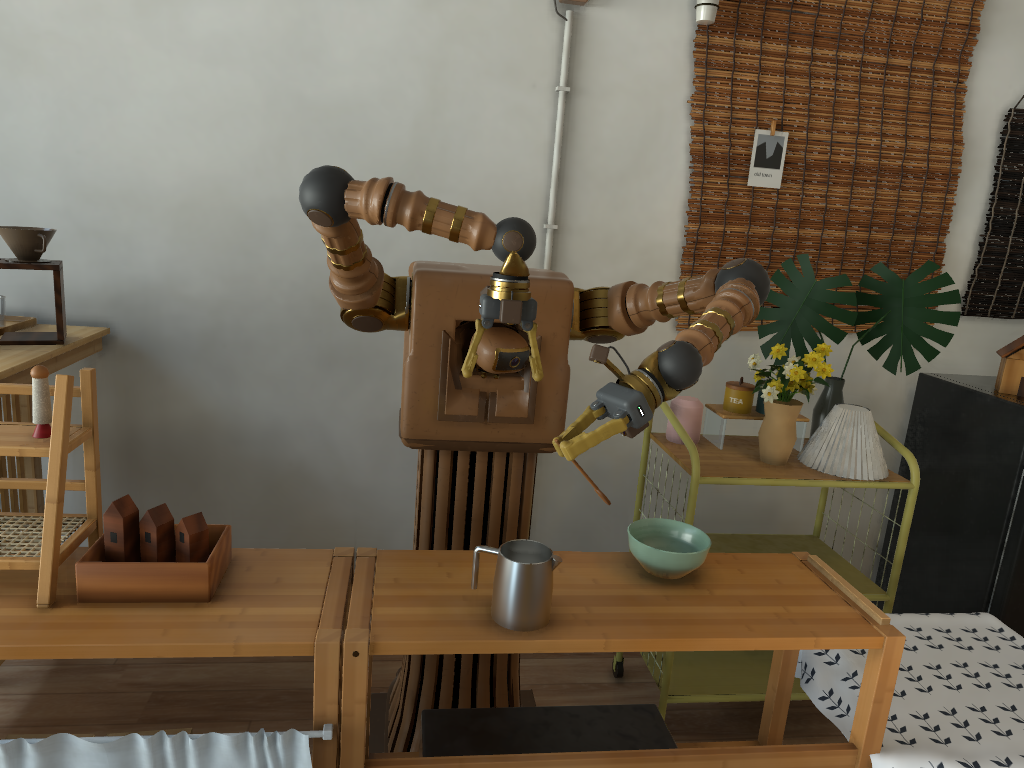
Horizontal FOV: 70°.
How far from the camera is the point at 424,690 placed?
61.98 inches

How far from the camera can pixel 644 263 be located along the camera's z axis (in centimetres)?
233.5

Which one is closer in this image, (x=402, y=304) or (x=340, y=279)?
(x=340, y=279)

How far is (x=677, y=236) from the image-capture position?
7.641 feet

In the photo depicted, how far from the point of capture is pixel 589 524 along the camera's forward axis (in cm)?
252.5

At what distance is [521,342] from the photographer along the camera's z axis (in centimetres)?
139.7

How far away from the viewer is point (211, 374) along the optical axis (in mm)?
2226

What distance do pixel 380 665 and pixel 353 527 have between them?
0.442m

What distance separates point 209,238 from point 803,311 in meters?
1.738

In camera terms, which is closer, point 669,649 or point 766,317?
point 669,649

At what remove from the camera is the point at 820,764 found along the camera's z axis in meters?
1.094

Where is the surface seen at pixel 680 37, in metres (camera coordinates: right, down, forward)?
(0.507, -1.043, 2.187)

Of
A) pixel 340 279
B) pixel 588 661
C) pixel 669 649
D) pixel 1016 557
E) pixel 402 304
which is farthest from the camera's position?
pixel 588 661

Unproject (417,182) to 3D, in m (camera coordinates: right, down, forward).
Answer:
(-0.283, -0.604, 2.179)

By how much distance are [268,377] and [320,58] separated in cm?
94.7

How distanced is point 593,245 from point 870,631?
149.5 cm

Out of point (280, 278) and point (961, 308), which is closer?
point (280, 278)

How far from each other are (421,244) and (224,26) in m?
0.794

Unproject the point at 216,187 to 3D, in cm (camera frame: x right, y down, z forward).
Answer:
(-85.6, -56.9, 210.5)

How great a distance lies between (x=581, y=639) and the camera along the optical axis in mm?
983

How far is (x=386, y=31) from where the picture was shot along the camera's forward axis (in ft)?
6.794

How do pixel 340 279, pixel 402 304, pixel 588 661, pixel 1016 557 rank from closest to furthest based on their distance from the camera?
pixel 340 279, pixel 402 304, pixel 1016 557, pixel 588 661

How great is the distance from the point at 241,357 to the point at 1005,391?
2.334 meters
